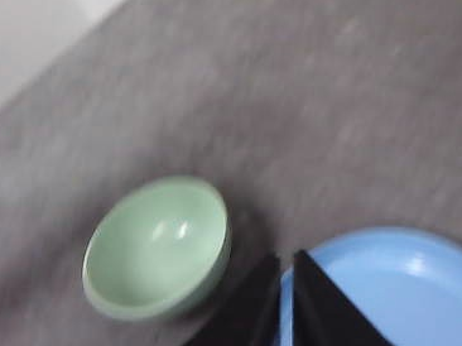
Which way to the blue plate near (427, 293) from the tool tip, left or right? right
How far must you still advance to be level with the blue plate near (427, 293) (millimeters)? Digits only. 269
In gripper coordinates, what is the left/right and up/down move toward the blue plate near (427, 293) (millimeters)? right: 112 / down: 207
